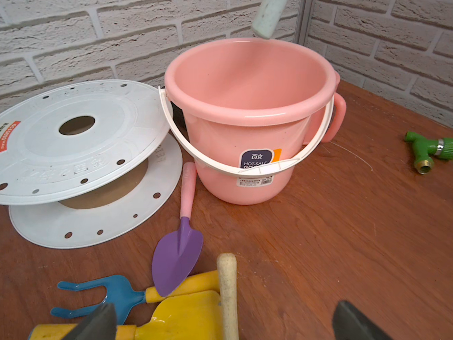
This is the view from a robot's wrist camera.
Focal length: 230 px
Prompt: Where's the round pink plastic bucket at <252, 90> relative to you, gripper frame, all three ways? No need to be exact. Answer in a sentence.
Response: For the tool tip to get to the round pink plastic bucket at <252, 90>, move it 5 cm to the right, 4 cm up and 35 cm forward.

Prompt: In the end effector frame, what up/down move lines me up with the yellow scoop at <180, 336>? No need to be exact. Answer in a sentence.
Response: From the hand camera's perspective, the yellow scoop at <180, 336> is offset from the gripper centerline by 17 cm down.

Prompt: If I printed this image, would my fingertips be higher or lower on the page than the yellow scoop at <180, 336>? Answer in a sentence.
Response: The fingertips are higher in the image.

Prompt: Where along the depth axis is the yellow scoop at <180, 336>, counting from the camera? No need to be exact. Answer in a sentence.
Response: Relative to the camera, the yellow scoop at <180, 336> sits at a depth of 25 cm.

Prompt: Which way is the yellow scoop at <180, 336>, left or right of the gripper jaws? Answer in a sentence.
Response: To bring the tool in line with the yellow scoop at <180, 336>, nudge it left.

